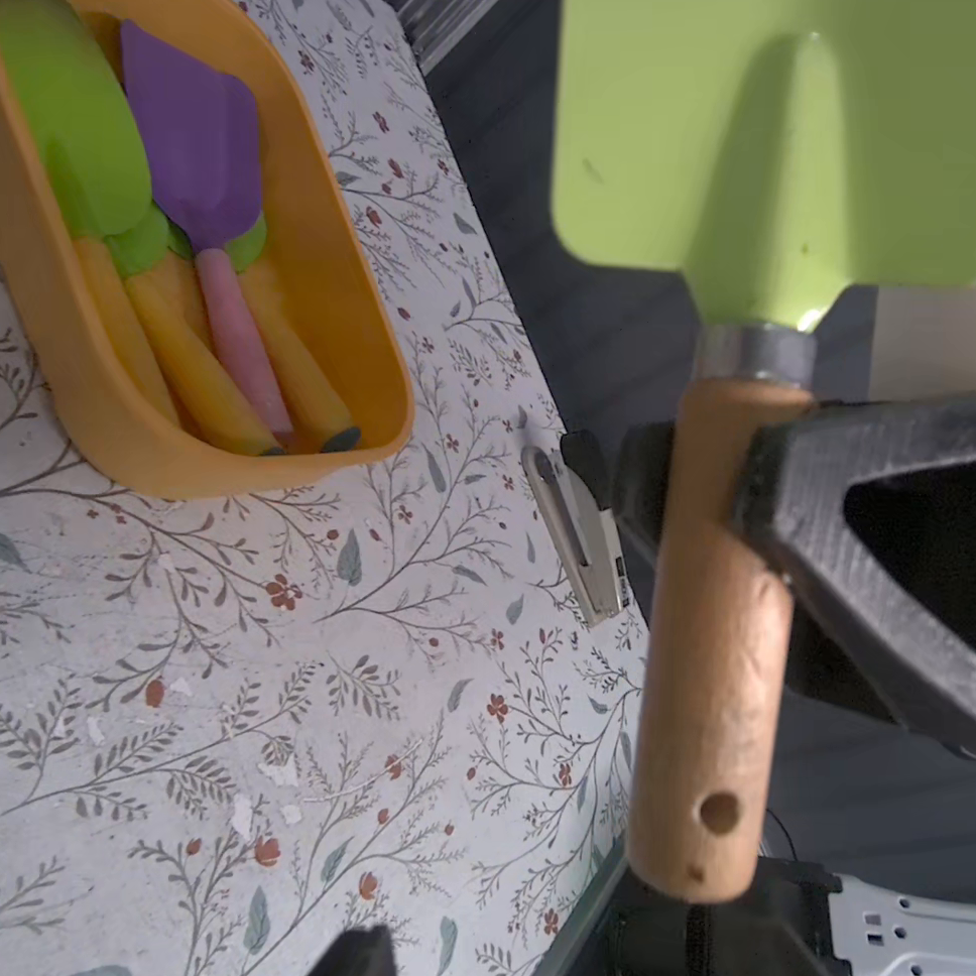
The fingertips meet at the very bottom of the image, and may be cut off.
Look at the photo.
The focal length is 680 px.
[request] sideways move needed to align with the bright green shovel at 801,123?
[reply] 3.7 cm right, more or less.
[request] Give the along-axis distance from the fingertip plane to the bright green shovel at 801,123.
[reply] About 5.7 cm.
